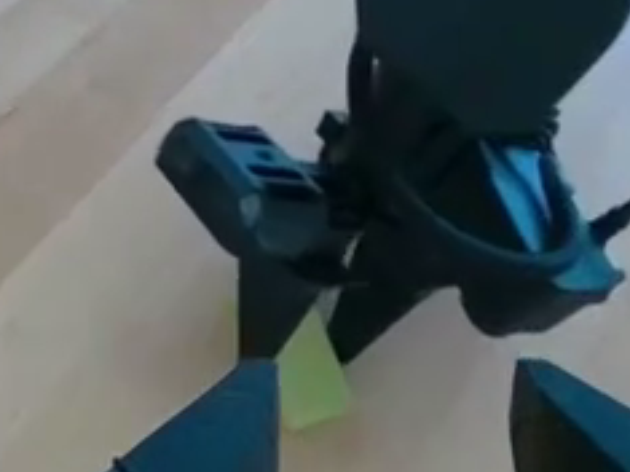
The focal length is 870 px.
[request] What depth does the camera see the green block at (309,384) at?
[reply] around 14.7 in
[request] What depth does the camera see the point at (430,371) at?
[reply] around 15.8 in
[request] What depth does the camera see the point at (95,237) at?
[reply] around 14.6 in
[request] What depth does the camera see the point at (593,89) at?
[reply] around 19.7 in
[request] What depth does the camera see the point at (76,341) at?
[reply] around 13.9 in
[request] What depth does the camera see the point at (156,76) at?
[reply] around 16.0 in
